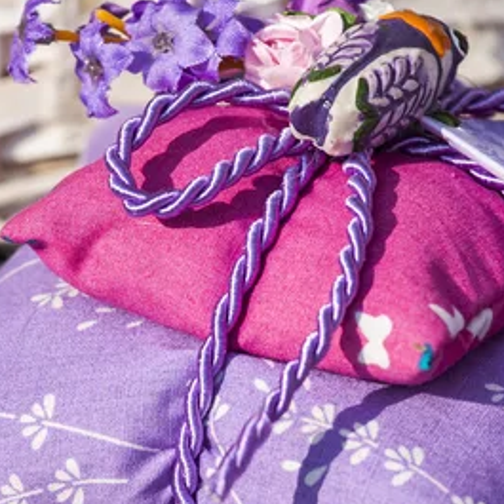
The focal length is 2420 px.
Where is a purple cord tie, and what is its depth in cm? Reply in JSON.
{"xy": [356, 252], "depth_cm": 31.4}
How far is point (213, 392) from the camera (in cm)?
32.2
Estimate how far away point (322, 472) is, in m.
0.312
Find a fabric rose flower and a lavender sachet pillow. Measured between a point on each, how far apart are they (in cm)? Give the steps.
Fabric rose flower: pixel (290, 48), depth ≈ 34.4 cm
Lavender sachet pillow: pixel (326, 470), depth ≈ 31.2 cm
Gap across the image ≈ 5.8 cm
Depth gap = 34.4 - 31.2 = 3.2 cm
Distance = √(gap across the image² + depth gap²) = √(5.8² + 3.2²) = 6.6 cm
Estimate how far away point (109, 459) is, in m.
0.320
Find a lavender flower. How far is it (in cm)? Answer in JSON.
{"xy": [170, 38], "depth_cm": 34.2}
